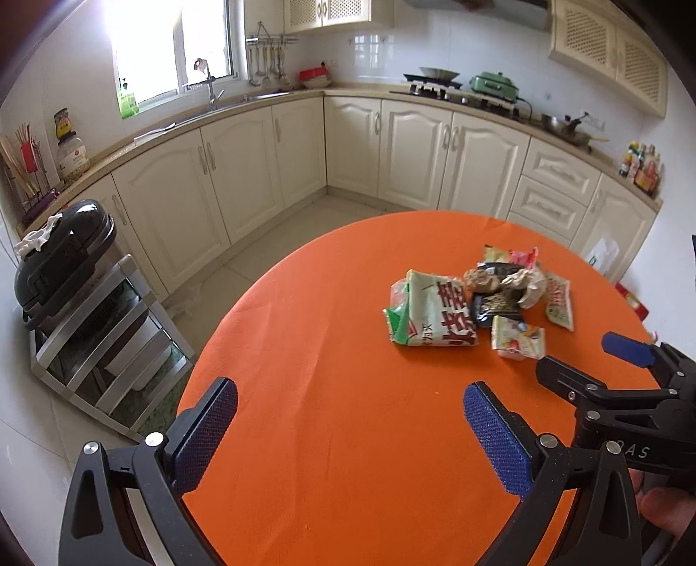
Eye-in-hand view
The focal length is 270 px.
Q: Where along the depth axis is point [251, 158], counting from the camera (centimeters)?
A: 120.4 cm.
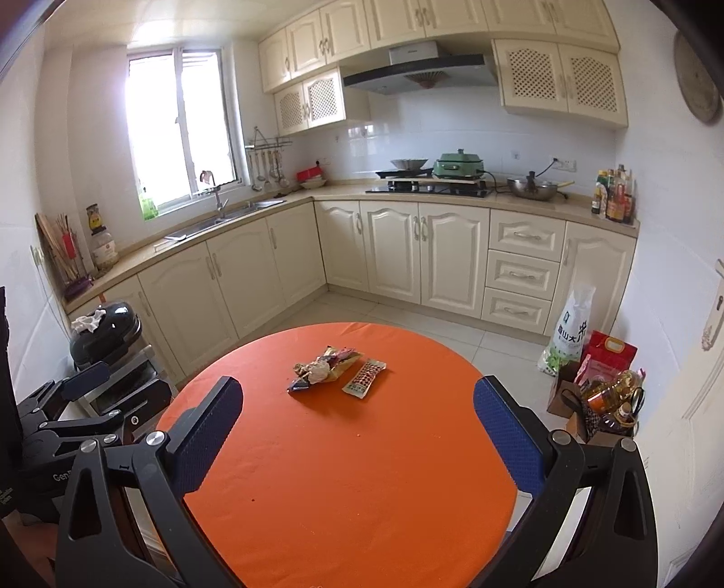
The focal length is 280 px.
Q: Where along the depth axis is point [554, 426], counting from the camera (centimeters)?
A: 86.5 cm.
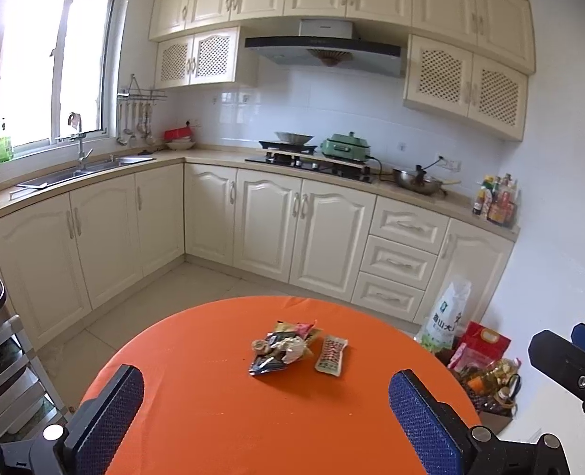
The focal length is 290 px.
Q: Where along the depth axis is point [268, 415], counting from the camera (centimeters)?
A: 29.1 cm.
